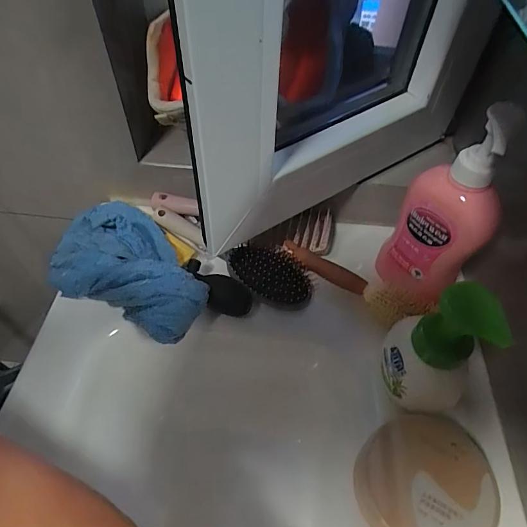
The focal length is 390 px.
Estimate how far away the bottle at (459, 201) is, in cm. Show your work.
Endpoints: (506, 101), (408, 296)
Real size ≈ 21.6 cm
Size in the image = √((506 − 408)² + (296 − 101)²) = 218 px
Distance from the camera = focal length × real size / size in the image = 390 × 21.6 / 218 = 38.6 cm
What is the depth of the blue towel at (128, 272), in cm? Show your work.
Endpoints: (62, 236), (206, 305)
Real size ≈ 19.5 cm
Size in the image = √((206 − 62)² + (305 − 236)²) = 160 px
Distance from the camera = focal length × real size / size in the image = 390 × 19.5 / 160 = 47.5 cm
